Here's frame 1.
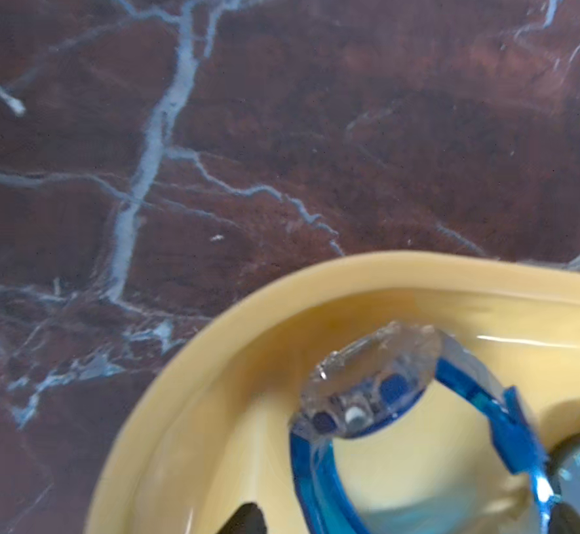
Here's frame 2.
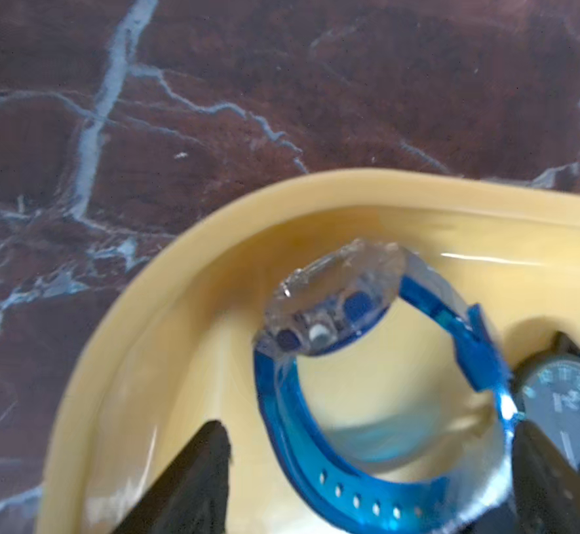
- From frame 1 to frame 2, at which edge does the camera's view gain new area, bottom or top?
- Bottom
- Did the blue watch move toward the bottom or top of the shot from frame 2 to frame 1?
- Bottom
